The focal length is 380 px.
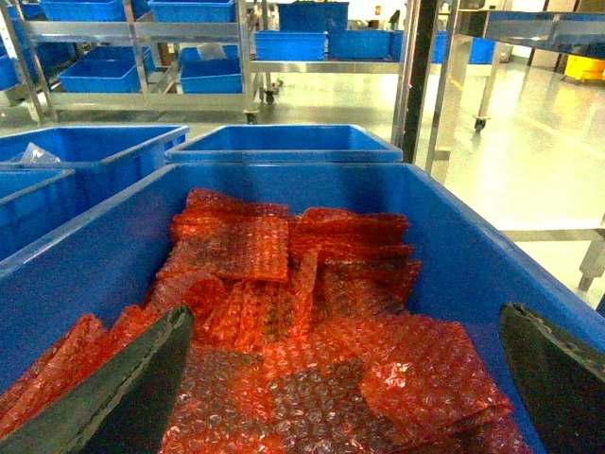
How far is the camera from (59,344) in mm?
258

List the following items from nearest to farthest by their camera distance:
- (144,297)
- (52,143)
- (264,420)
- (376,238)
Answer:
(264,420) → (144,297) → (376,238) → (52,143)

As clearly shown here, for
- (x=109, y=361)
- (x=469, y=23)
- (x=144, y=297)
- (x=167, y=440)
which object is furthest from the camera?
(x=469, y=23)

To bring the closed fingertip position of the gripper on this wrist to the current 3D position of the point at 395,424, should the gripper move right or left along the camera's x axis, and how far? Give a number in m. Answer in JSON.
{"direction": "right", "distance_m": 0.041}

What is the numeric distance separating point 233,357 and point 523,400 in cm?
21.3

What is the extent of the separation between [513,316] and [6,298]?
26.7 cm

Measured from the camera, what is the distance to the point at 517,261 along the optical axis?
24.4 cm

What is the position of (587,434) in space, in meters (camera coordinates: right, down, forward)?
(0.054, 0.039, 0.073)

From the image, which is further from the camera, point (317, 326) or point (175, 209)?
point (175, 209)

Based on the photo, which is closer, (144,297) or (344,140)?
(144,297)

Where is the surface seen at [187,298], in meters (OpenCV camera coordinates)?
(-0.104, 0.054, 0.324)

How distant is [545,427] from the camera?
3.30 inches

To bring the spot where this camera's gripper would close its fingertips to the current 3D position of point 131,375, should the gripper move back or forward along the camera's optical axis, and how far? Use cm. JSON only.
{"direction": "back", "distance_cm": 2.9}

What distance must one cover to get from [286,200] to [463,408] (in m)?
0.381

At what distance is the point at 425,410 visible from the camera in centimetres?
22.0

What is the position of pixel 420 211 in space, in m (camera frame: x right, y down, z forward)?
(0.131, -0.028, 0.447)

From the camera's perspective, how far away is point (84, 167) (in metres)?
0.520

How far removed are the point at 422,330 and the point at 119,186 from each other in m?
0.516

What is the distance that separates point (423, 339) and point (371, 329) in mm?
37

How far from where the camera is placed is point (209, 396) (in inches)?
9.11

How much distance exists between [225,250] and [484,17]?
1.922 ft

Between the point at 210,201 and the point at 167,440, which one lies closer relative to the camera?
the point at 167,440

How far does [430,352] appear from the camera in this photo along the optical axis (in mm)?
254

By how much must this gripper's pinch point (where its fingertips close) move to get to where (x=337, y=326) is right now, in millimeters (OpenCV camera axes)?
(13, 47, 189)

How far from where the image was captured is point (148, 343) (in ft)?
0.264

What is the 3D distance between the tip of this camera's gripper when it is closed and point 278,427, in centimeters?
14.7

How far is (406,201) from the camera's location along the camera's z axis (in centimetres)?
51.0
